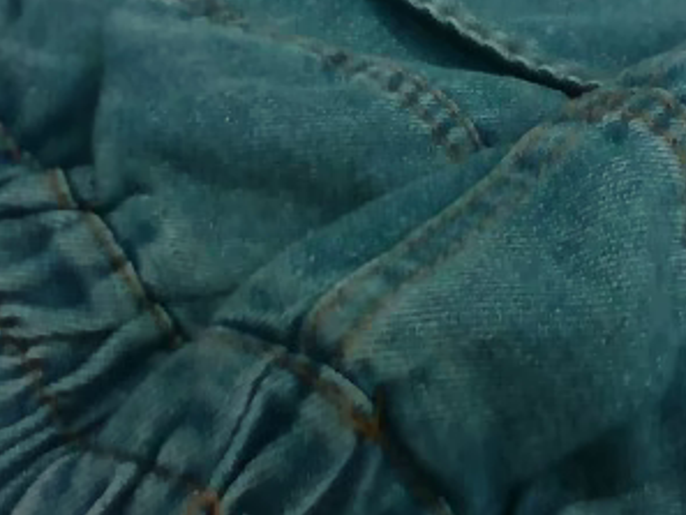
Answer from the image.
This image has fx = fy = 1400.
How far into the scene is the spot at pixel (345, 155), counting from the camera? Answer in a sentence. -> The camera is 253 mm from the spot at pixel (345, 155).
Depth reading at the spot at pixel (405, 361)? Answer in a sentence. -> I'd estimate 217 mm.
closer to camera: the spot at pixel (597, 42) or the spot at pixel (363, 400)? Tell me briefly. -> Looks like the spot at pixel (363, 400).
